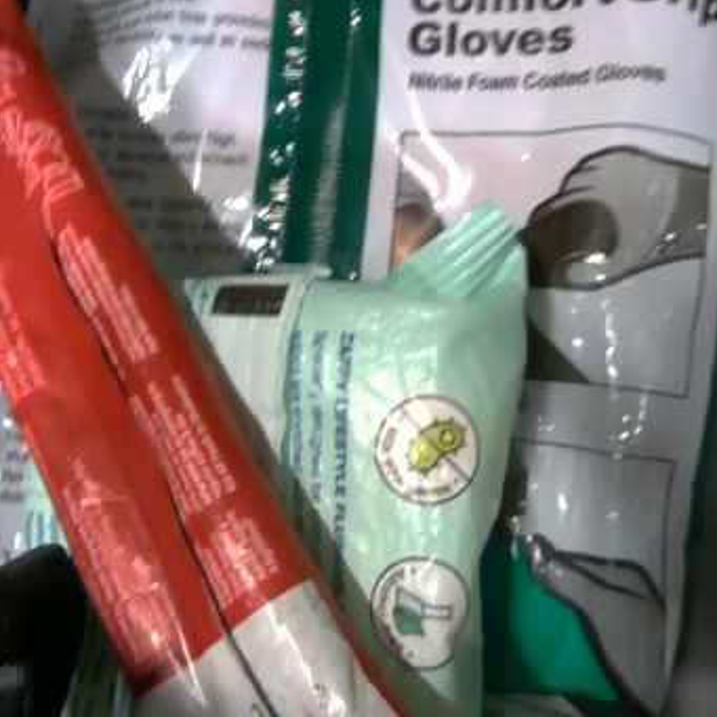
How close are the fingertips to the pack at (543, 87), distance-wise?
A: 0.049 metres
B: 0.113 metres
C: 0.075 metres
C
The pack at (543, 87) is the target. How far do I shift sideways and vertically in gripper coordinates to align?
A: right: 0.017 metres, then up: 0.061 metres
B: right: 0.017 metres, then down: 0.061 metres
A
